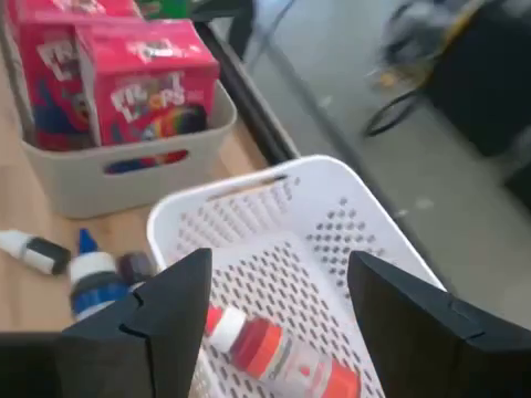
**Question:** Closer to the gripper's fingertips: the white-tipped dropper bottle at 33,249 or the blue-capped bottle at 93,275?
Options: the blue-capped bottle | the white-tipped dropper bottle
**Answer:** the blue-capped bottle

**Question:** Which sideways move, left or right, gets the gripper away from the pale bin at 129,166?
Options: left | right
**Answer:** right

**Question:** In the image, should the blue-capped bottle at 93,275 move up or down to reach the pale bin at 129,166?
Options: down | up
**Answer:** up

